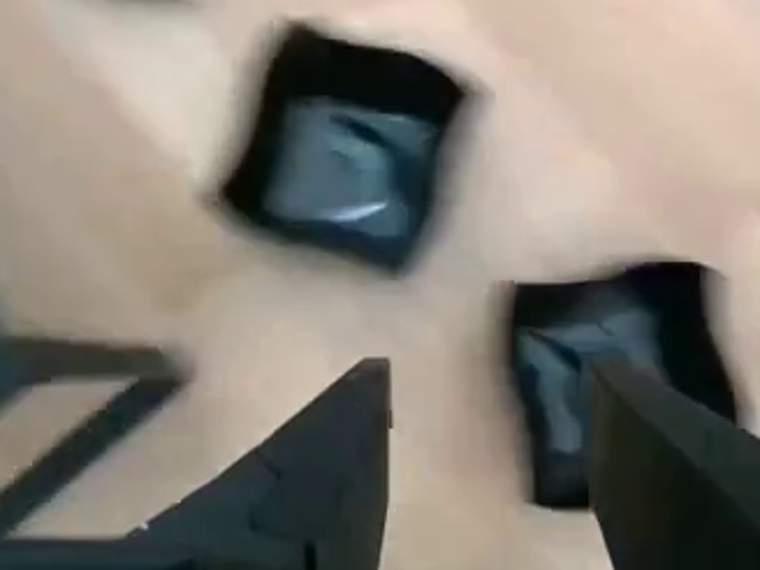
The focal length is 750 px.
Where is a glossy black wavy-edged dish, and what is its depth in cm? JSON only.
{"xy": [360, 105], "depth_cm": 32.0}
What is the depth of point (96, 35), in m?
0.33
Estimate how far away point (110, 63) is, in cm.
33.0
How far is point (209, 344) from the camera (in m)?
0.32
